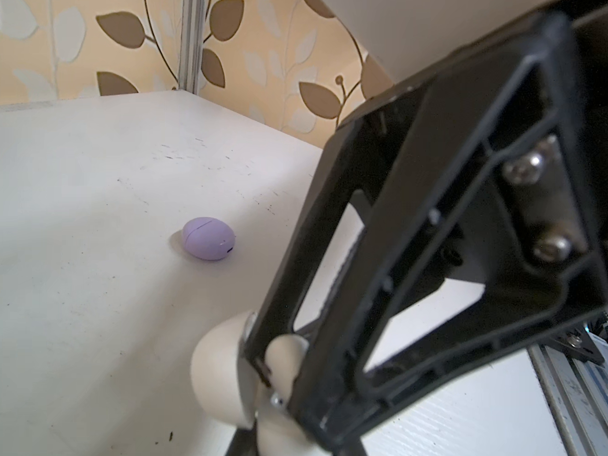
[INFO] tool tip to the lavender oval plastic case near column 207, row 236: 8.6 inches
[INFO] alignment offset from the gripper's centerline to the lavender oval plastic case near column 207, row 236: left: 3.2 inches, down: 1.0 inches
